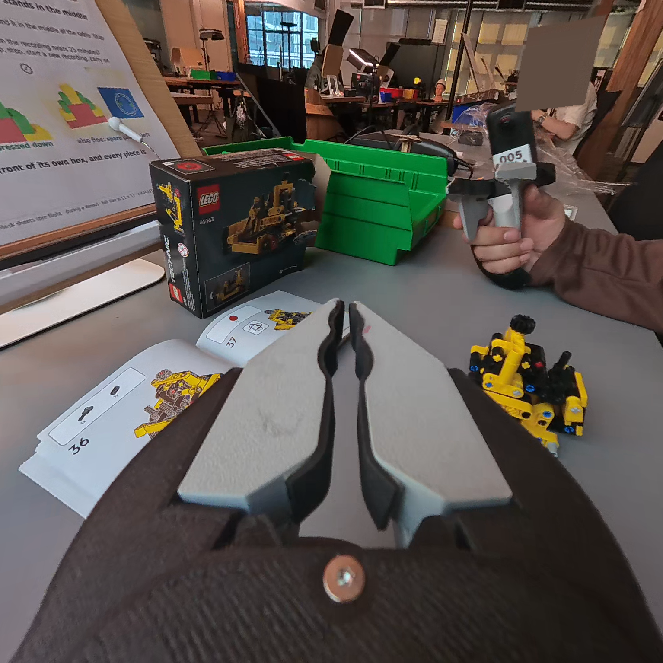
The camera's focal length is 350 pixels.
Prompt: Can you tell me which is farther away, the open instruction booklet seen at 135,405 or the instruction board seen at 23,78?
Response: The instruction board is the farther one.

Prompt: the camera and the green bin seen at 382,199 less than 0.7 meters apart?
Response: Yes

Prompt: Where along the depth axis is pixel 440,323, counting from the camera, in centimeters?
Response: Close to 33 centimeters.

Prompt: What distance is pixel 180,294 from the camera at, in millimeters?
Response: Roughly 320 millimeters from the viewpoint.

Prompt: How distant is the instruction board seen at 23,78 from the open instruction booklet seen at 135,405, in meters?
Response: Best guess: 0.24 meters.

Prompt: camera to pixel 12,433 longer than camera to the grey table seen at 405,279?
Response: No

